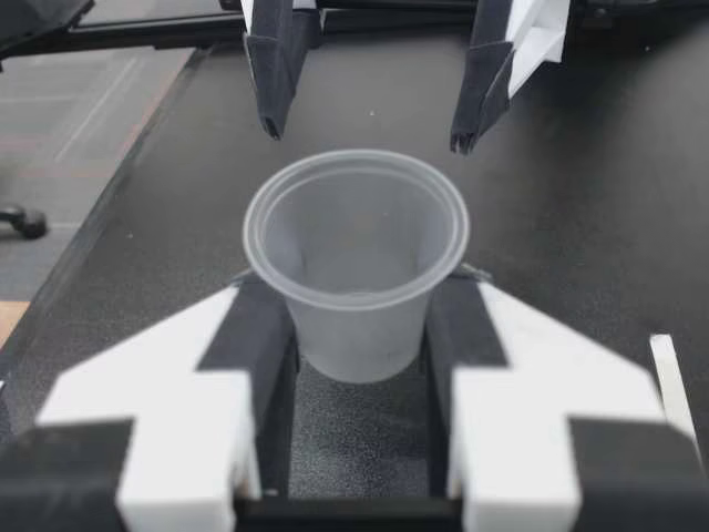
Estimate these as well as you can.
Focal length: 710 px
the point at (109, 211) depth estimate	0.447 meters.
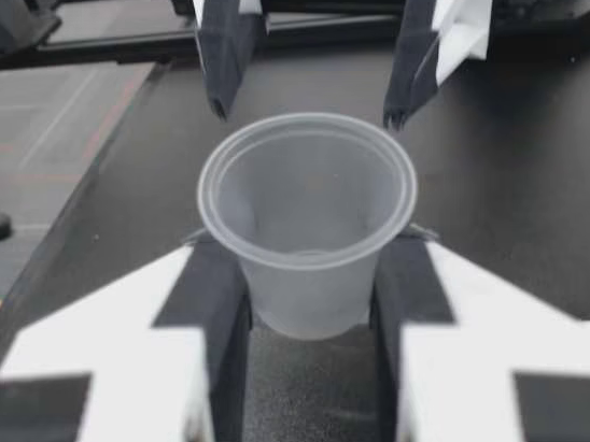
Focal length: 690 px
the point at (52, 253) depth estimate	0.438 meters.
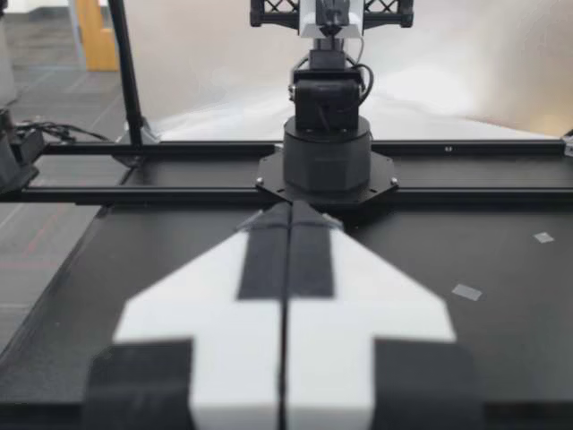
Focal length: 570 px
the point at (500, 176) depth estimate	0.889 meters.
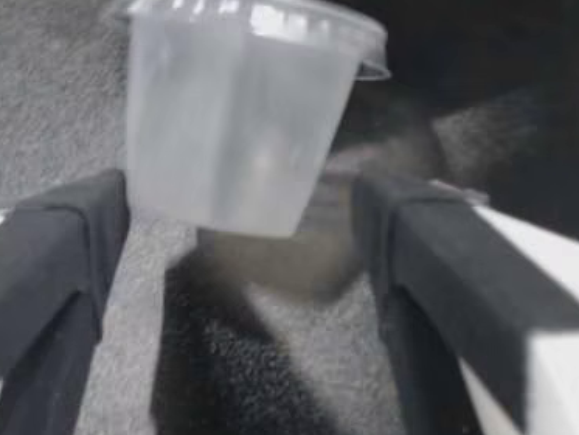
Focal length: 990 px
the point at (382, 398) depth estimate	0.141 meters.
